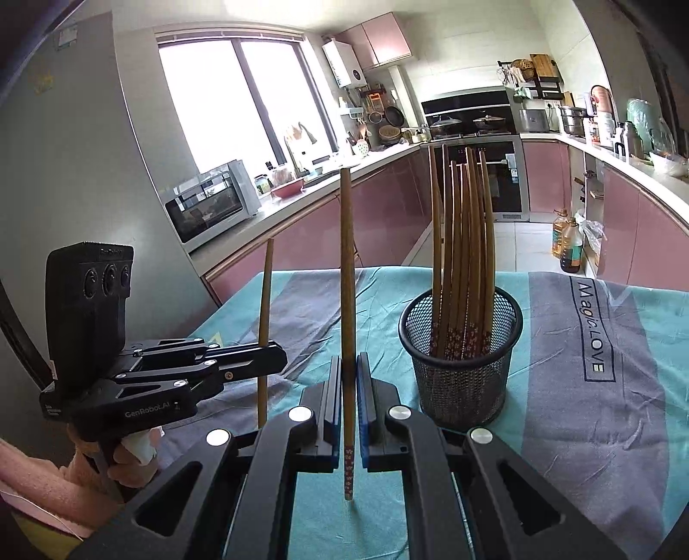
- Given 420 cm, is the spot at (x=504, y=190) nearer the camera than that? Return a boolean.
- true
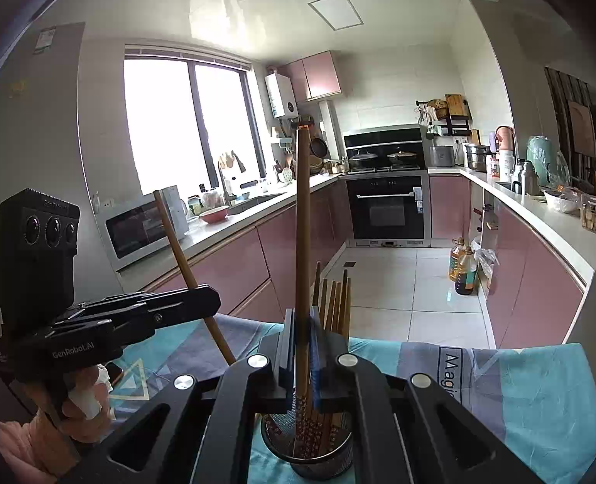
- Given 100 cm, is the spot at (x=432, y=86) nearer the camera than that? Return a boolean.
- false
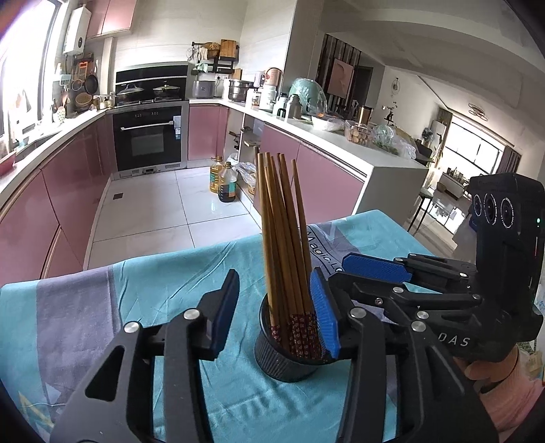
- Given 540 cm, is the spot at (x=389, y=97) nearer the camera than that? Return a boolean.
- true
